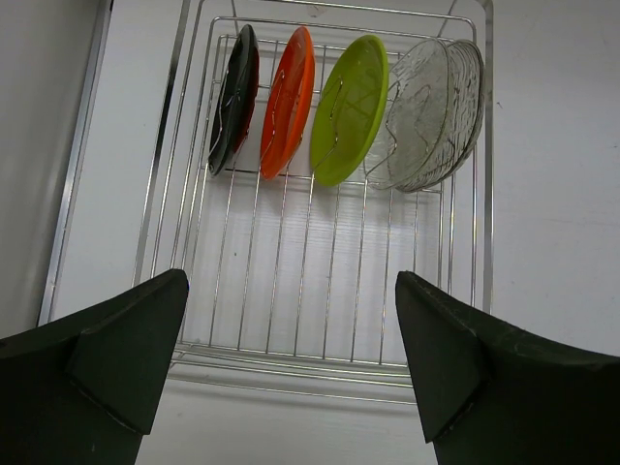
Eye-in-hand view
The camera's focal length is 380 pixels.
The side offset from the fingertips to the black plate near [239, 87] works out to 2.2 in to the left.
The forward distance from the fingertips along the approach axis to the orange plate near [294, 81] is 10.5 in.
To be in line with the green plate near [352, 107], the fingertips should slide 2.0 in to the right.
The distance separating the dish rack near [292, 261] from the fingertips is 11.3 in.
